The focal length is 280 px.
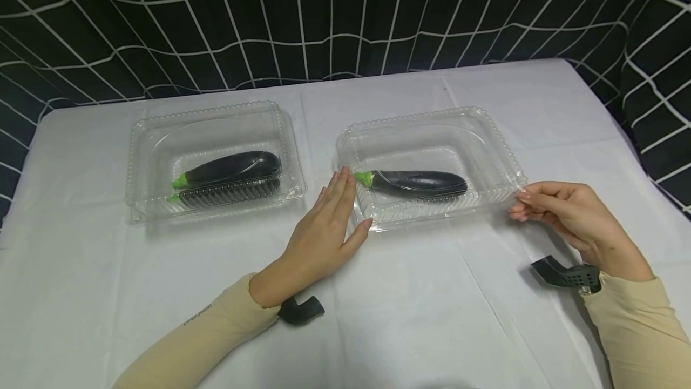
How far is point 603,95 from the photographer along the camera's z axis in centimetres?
55.0

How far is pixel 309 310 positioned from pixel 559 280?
0.986 ft

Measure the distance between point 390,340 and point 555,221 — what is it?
0.27 m

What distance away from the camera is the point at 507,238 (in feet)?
1.32

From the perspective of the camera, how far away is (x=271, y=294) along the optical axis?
1.003 feet

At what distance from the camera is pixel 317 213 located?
0.34 m

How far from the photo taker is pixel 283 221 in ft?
1.36

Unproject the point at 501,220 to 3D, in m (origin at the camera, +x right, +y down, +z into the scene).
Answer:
(0.250, 0.039, 0.410)

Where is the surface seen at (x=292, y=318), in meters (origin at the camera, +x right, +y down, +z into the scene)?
(-0.044, 0.160, 0.331)

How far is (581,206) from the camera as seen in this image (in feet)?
1.07

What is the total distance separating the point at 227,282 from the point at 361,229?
200 mm

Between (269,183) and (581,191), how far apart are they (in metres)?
0.39

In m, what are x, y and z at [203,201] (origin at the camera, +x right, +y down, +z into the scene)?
(-0.179, 0.009, 0.397)

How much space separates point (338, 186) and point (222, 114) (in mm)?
201

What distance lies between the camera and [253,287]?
0.31 m

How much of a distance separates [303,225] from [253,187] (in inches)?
4.24

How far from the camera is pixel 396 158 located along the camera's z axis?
0.46m

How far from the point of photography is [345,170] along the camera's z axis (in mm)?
369
